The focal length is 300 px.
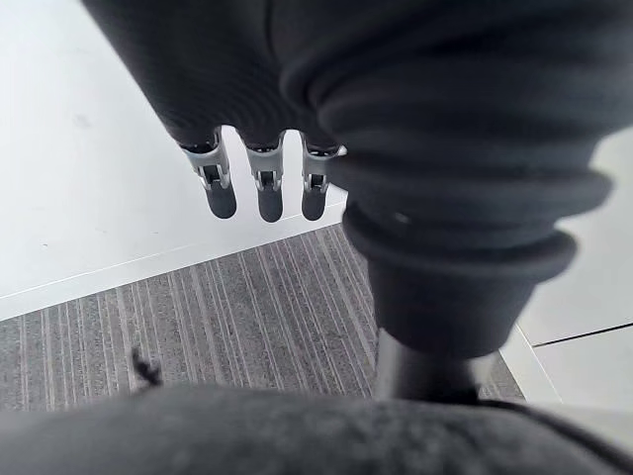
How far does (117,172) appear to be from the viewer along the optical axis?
1.378ft

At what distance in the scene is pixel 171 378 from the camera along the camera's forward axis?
1.918 ft

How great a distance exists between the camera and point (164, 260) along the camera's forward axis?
24.88 inches

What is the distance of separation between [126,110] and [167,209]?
189 mm

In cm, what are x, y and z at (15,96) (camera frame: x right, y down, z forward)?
(-31.7, -15.3, 30.2)

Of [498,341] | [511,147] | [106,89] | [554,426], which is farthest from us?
[106,89]

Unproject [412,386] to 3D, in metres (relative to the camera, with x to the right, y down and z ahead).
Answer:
(0.022, 0.035, 0.074)

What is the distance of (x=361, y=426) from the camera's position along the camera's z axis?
5.7cm

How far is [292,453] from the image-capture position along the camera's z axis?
0.210 feet

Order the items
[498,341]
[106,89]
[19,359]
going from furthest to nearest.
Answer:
[19,359] → [106,89] → [498,341]

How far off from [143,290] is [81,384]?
0.199m

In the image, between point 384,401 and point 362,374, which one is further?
point 362,374

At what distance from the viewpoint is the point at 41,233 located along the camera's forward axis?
464mm

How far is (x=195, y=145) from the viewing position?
0.112m

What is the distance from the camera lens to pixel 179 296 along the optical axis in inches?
25.35

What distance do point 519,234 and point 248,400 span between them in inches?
2.97

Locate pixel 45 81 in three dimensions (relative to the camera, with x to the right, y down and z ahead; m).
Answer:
(-0.283, -0.167, 0.302)

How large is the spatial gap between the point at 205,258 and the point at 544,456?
0.697m

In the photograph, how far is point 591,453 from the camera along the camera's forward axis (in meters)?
0.064

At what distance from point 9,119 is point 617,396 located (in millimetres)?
813

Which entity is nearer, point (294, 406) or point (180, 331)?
point (294, 406)

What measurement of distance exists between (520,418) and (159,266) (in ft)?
2.312

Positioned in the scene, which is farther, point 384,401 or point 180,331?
point 180,331
